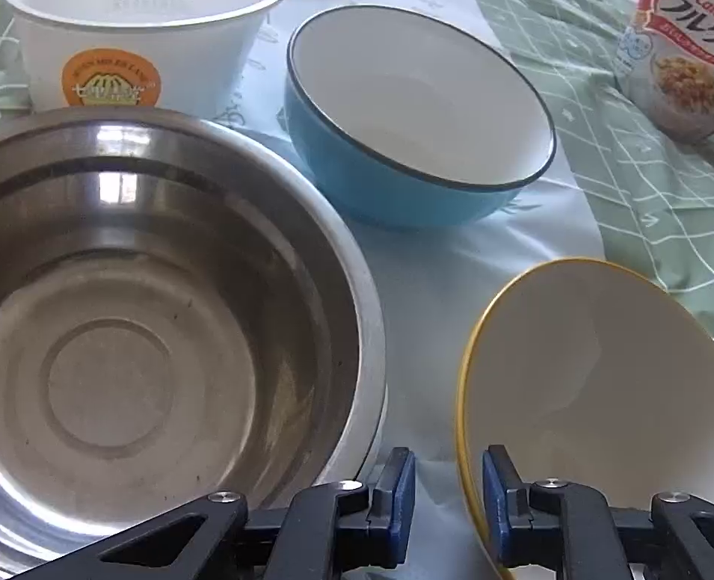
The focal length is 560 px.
Out of the point at (567, 19) and the round stainless steel bowl located at (94, 340), closest to the camera is the round stainless steel bowl located at (94, 340).
Of the pair the point at (472, 142) and the orange round label located at (111, 79), the one farther out is the point at (472, 142).
The camera is separated from the point at (413, 312) by 24.9 centimeters.
The distance from the camera to the point at (628, 285) is 19.7 centimeters.
The distance between the camera and the point at (109, 169) comes out to 19.7 centimeters.
